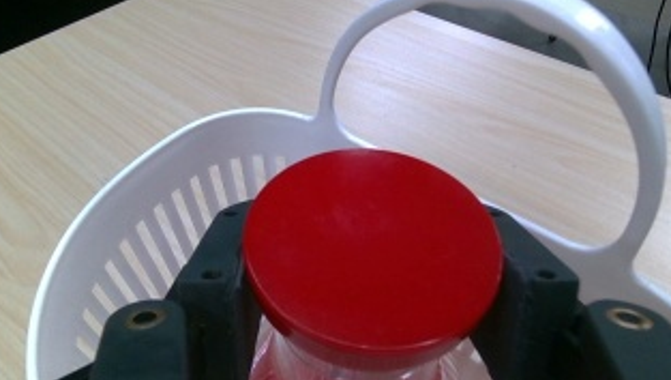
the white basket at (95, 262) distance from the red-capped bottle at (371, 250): 3.6 in
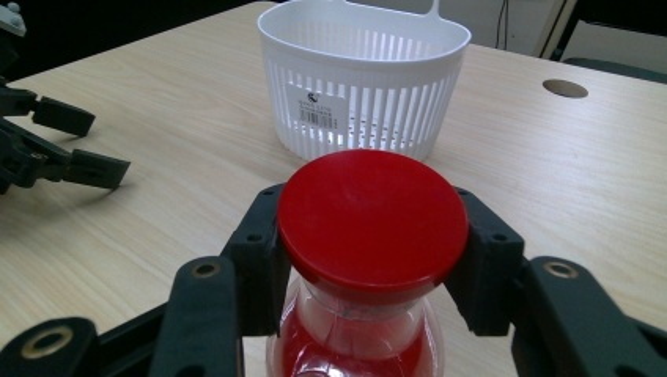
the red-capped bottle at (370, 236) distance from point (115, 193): 10.3 in
